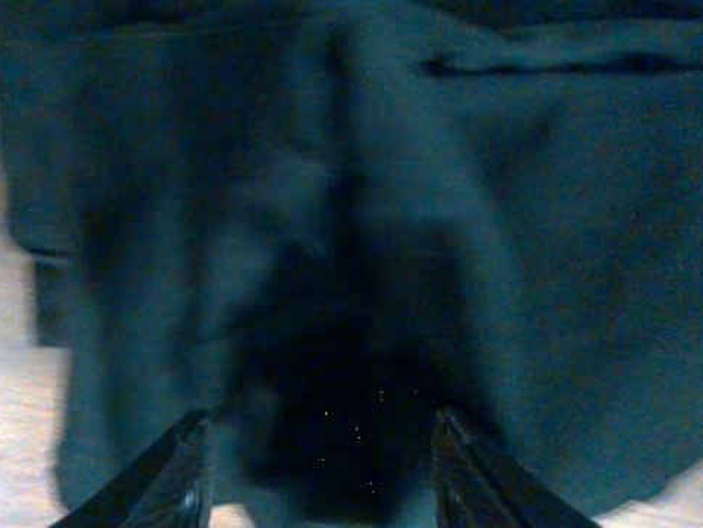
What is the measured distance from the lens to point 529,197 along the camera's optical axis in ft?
0.841

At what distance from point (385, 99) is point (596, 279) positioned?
0.159 meters

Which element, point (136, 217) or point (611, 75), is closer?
point (136, 217)

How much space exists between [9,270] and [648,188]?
32.3 centimetres

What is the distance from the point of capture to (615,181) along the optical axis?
269 mm

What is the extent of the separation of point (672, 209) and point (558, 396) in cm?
12.6

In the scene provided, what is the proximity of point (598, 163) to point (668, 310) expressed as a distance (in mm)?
96

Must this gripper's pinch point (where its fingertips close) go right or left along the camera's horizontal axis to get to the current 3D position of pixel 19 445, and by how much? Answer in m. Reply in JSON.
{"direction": "left", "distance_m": 0.134}

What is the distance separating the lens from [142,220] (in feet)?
0.664

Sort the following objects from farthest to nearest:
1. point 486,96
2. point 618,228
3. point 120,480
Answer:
1. point 618,228
2. point 486,96
3. point 120,480

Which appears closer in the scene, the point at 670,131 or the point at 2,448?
the point at 2,448

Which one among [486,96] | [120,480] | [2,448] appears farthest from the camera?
[486,96]

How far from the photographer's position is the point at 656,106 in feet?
0.883

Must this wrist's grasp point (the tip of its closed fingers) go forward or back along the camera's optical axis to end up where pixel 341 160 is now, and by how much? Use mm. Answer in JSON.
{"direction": "forward", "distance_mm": 115}

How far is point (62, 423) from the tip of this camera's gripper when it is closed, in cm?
16.0

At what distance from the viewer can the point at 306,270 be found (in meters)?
0.216

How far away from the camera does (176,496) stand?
0.071m

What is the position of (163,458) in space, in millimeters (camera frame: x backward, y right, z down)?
(-70, -28, 29)

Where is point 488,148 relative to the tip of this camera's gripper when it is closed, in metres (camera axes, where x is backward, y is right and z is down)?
(-0.149, 0.075, -0.092)

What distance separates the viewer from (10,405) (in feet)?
0.622

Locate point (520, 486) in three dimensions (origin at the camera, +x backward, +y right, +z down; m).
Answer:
(-0.064, 0.022, 0.030)

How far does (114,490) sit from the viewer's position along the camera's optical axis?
61mm

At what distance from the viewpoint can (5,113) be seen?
0.620 feet

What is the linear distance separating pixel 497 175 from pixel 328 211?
94 millimetres

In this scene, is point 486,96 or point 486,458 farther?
point 486,96

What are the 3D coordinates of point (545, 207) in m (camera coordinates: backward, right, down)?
(-0.260, 0.104, -0.030)

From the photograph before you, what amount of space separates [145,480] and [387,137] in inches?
6.80
